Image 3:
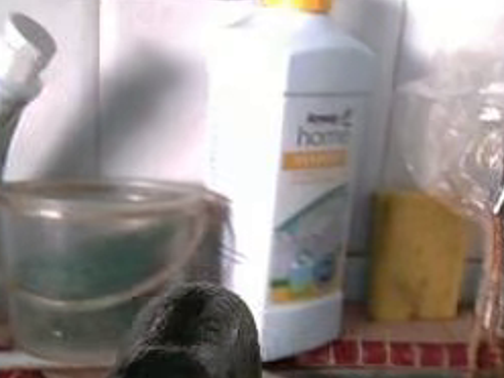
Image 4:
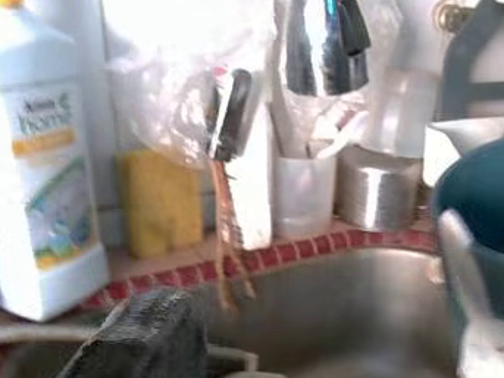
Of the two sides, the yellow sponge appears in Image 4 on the left.
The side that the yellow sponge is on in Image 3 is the right.
